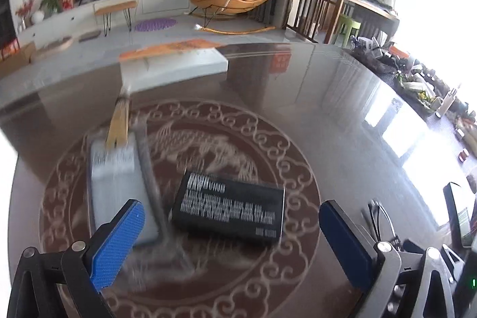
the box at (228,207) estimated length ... 10.3 centimetres
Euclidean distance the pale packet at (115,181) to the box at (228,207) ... 13.2 centimetres
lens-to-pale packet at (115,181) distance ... 20.9 centimetres
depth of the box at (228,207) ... 18.4 centimetres
